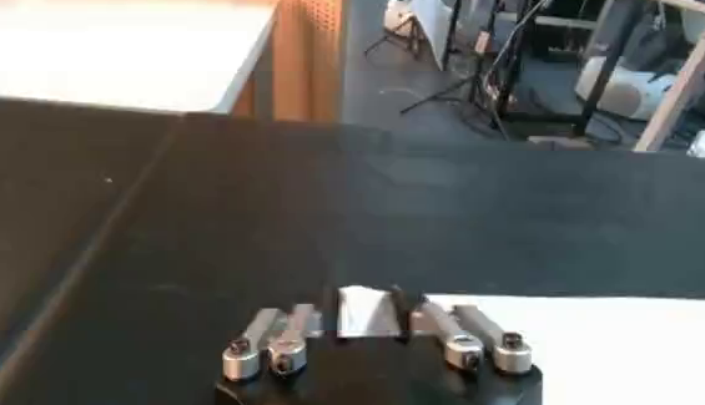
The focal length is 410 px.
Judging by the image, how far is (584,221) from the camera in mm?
294

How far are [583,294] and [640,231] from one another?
95 millimetres

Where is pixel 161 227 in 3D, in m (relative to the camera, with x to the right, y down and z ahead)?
(-0.115, 0.015, 0.245)

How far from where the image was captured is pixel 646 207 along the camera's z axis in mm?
315

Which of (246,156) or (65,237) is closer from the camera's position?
(65,237)

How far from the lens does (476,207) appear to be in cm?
29.3

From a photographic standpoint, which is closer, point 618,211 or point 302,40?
point 618,211

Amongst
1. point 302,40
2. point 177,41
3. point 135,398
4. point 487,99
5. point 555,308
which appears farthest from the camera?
point 487,99

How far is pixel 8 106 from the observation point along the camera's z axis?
1.098 feet

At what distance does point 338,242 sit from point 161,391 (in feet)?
0.399

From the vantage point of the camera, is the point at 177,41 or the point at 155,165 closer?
the point at 155,165

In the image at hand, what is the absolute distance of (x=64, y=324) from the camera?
7.52 inches

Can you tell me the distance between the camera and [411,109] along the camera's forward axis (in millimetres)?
2170

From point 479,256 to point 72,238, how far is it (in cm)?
24.0

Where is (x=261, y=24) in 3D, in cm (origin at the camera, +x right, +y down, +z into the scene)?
(-12.7, -24.9, 56.9)

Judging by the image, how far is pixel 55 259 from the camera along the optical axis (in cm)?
21.9

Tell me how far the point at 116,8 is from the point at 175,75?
263mm

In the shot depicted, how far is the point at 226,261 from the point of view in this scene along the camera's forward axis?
23.1 cm

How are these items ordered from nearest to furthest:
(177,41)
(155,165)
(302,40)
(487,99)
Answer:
1. (155,165)
2. (177,41)
3. (302,40)
4. (487,99)

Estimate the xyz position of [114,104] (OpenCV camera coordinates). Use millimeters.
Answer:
(-208, -86, 353)

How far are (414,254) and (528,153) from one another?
173mm

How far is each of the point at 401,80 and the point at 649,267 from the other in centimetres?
235.6

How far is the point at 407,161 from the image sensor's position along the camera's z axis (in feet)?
1.076
